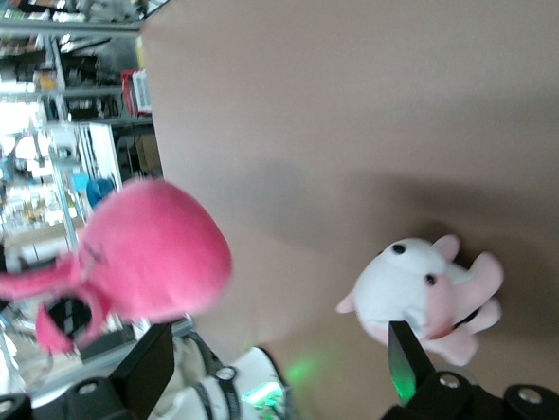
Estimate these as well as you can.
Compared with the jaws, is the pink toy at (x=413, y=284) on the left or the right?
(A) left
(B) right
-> B
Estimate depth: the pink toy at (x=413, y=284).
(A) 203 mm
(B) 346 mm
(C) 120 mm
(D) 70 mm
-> B
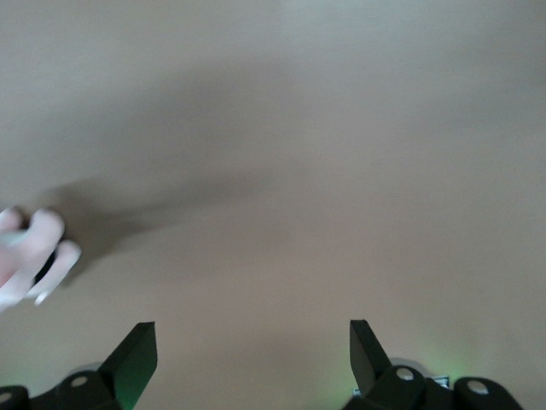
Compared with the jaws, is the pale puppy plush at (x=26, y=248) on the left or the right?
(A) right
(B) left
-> B
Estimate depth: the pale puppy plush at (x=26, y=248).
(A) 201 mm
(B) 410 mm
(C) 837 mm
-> B
